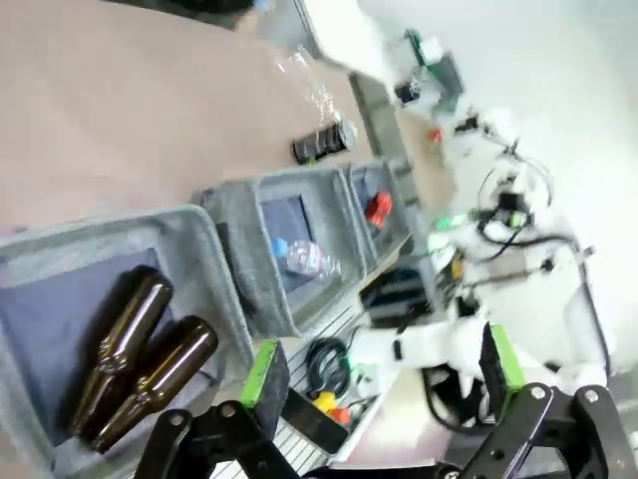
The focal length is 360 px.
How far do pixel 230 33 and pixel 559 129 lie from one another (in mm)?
2937

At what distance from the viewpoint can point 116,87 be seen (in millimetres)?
389

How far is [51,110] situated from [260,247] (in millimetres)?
308

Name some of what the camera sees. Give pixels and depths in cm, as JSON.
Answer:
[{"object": "black can", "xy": [324, 146], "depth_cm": 66.8}]

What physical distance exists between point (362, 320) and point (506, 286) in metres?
2.368

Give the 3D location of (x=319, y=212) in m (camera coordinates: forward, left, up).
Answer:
(0.686, -0.001, 0.062)

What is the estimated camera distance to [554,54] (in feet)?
7.540

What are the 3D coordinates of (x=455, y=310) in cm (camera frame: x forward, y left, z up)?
(198.7, -79.5, -38.4)

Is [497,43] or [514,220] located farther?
[497,43]

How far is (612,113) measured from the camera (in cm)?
215.3

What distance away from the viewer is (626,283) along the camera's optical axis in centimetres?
234.9

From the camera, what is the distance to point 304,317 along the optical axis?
523 millimetres

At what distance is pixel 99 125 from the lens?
0.365 meters

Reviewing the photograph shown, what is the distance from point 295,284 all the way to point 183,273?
242 millimetres

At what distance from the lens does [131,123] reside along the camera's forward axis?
406 mm

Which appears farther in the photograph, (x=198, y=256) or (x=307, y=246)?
(x=307, y=246)

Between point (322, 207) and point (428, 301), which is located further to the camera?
point (428, 301)

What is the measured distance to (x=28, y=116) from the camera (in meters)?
0.284
